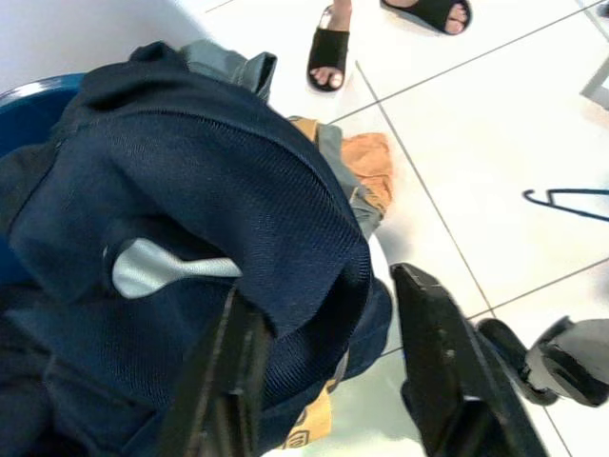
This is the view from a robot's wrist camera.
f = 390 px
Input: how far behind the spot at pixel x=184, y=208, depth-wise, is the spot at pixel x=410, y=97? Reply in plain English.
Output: 80.8cm farther.
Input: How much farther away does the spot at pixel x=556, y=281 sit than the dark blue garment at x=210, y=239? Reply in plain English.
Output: By about 65.0cm.
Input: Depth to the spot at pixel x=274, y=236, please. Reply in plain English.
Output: 9.5cm from the camera.
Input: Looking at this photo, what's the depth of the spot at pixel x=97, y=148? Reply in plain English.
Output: Estimated at 11.6cm.
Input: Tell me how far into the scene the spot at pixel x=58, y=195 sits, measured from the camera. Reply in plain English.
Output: Estimated at 14.5cm.
